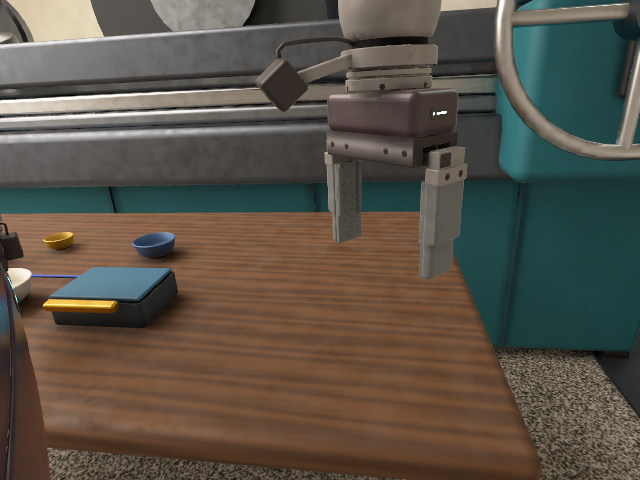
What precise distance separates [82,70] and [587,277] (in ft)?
6.984

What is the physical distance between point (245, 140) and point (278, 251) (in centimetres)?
66.7

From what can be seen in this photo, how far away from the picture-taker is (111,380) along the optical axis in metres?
0.584

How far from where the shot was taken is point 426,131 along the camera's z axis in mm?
273

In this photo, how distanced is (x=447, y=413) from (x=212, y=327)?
40.3cm

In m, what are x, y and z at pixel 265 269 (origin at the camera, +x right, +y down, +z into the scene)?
(-0.122, 0.066, 0.908)

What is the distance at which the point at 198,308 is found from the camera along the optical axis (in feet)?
2.502

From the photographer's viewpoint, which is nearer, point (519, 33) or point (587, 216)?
point (519, 33)

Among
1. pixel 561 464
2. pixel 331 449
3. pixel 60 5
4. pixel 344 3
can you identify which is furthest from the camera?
pixel 60 5

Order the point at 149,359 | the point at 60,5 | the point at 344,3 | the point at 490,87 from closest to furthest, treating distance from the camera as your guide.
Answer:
the point at 344,3 < the point at 149,359 < the point at 490,87 < the point at 60,5

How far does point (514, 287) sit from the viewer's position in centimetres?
168.1

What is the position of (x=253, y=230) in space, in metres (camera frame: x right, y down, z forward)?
(-0.190, -0.027, 1.156)

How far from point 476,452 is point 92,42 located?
1.744 meters

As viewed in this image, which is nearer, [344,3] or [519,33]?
[344,3]

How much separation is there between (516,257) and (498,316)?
0.921 ft

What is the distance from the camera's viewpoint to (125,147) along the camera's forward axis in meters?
1.583

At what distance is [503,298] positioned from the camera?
1.705 m

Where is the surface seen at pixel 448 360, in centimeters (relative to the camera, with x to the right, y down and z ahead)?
(18.7, 17.5, 58.9)

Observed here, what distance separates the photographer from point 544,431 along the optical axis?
56.15 inches

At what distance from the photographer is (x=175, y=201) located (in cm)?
175.0

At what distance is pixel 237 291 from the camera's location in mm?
818

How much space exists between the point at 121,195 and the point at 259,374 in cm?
148.1

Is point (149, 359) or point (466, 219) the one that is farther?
point (466, 219)
